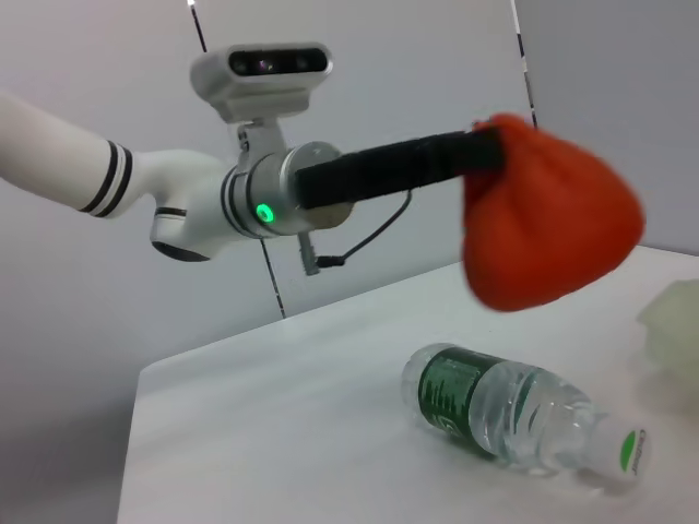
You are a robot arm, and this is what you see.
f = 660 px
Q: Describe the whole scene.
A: A white robot arm with a camera mounted on it and a glowing green light extends in from the left, ending in a black bar with a blurry red-orange piece. Below it, a clear bottle with a green label lies on a white table. Pale panels stand behind, and a pale greenish object is partly visible at the right edge.
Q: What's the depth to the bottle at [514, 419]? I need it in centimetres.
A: about 38.7 centimetres
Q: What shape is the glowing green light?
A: It is a ring.
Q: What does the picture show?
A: A white robot arm with a red-orange tip reaches over a white table where a clear plastic bottle lies on its side.
